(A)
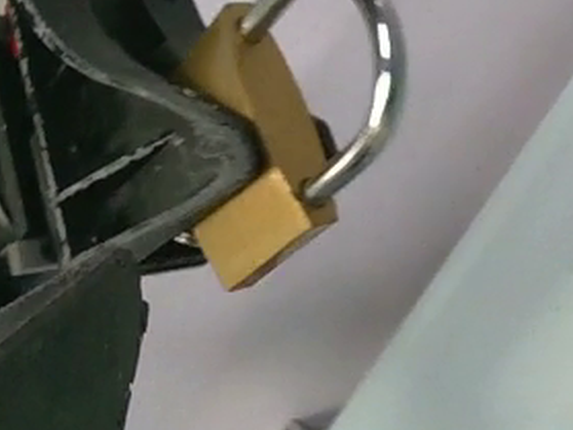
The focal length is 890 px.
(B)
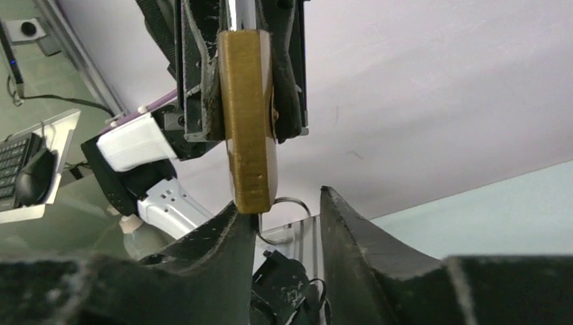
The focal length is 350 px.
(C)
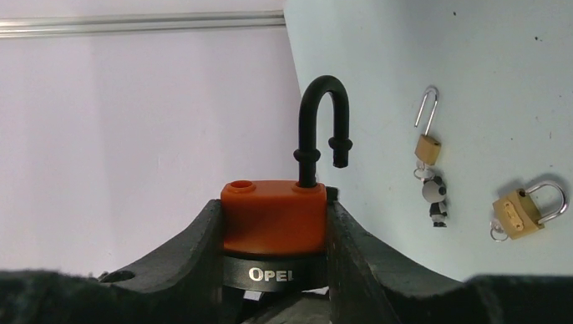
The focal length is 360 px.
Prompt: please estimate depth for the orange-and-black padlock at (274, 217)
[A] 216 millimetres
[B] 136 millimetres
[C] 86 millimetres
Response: B

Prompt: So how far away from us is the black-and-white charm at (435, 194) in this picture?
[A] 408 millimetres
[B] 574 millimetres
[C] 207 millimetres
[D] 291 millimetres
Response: A

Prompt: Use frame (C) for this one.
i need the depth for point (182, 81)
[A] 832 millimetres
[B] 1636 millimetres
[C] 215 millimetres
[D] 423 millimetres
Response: A

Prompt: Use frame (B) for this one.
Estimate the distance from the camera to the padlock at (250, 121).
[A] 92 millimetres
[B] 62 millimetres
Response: A

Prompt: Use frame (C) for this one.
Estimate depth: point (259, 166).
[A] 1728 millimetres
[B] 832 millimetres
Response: B

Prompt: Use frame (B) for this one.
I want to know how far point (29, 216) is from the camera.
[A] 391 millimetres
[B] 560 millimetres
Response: B

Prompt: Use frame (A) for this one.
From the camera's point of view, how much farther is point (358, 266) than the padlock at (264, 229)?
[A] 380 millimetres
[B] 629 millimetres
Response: B

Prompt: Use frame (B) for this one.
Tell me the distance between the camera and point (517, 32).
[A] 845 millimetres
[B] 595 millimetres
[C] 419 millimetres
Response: B

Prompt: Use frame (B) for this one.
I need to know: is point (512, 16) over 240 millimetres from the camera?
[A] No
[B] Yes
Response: B

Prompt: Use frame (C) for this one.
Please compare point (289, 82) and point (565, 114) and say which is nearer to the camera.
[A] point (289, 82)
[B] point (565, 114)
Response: B

